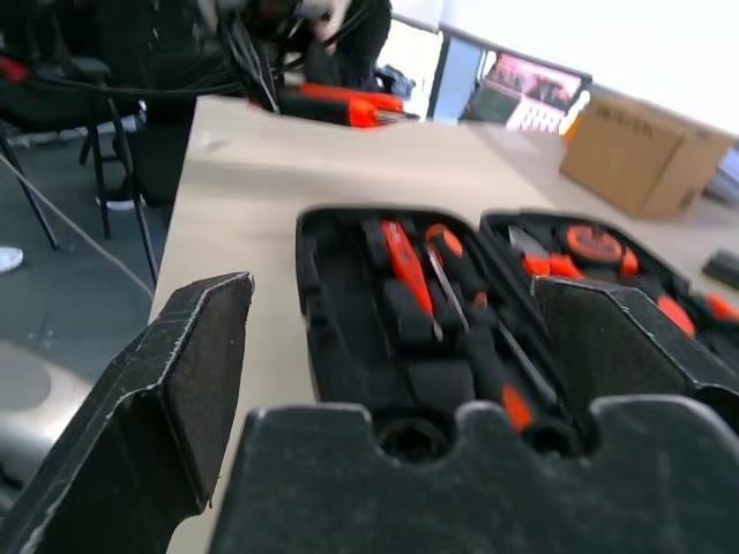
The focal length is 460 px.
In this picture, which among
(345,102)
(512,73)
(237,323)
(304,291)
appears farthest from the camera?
(512,73)

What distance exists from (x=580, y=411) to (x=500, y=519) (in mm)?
52

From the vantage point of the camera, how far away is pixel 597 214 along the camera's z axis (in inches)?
20.07

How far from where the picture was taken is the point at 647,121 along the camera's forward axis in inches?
19.20

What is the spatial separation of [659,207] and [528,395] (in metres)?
0.402

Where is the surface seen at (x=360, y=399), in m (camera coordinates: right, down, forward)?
(-0.003, 0.060, 0.216)

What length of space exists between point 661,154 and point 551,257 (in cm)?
23.9

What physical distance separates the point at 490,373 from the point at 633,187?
381mm

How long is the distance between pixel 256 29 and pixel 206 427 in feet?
1.057

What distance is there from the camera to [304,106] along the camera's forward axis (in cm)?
32.8

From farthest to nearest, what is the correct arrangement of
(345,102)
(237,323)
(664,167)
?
(664,167)
(345,102)
(237,323)

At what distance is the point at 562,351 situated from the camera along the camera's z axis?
0.297 feet

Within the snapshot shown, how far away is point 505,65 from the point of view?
3.463 feet

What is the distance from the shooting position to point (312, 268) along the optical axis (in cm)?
28.6

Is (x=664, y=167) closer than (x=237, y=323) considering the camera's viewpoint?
No

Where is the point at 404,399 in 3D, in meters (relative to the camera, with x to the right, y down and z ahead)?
(0.019, 0.061, 0.223)

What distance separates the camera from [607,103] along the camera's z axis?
1.737 feet

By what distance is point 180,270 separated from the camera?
0.303 m

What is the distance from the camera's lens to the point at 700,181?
1.739ft

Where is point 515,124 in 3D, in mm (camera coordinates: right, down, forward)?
(339, -342, 1037)

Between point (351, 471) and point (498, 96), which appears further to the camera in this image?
point (498, 96)

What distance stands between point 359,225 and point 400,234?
0.106ft

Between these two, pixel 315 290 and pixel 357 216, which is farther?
pixel 357 216
